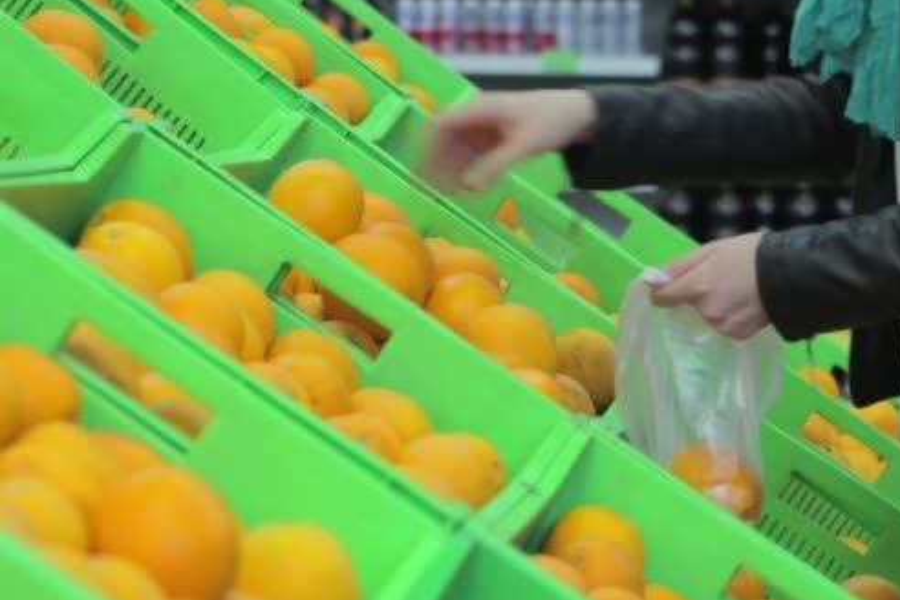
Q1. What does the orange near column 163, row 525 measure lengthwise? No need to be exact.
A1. Roughly 0.1 meters

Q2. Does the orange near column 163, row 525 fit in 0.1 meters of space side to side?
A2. Yes

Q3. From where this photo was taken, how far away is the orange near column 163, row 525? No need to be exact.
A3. Roughly 1.7 meters

